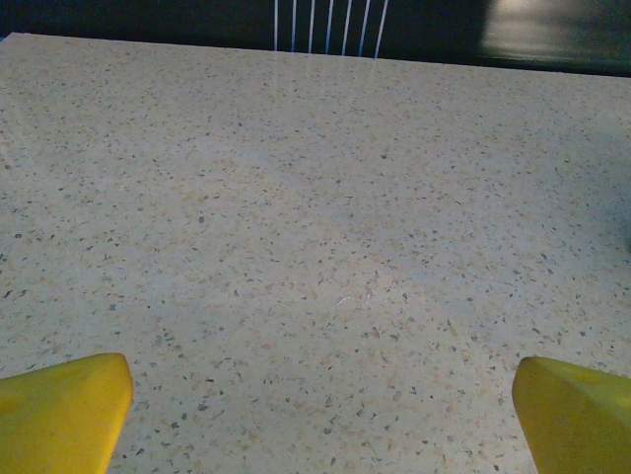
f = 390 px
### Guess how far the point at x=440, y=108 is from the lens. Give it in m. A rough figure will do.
0.35 meters

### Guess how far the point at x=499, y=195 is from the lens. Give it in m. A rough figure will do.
0.27 meters

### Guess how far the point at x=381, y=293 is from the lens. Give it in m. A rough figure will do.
0.21 meters

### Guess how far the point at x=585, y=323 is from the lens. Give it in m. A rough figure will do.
0.20 meters

